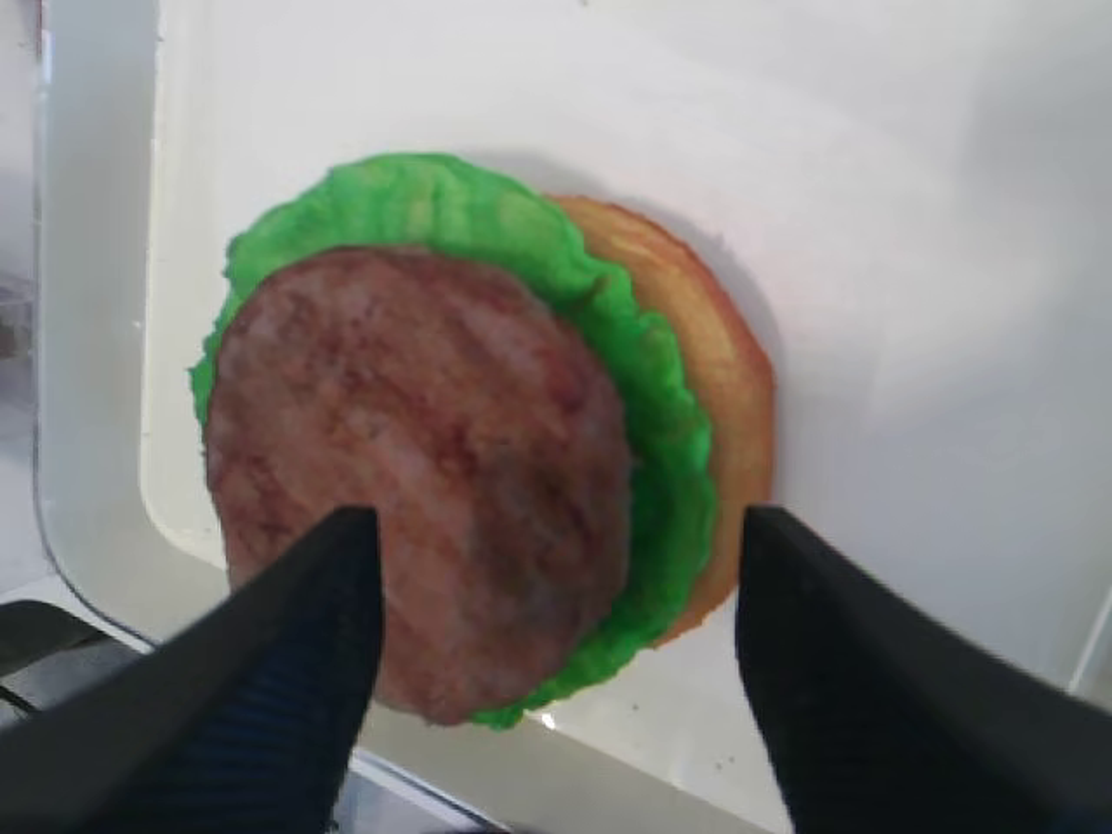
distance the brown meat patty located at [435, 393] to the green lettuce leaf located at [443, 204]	4 centimeters
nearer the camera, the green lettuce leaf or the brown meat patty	the brown meat patty
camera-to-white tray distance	15 centimeters
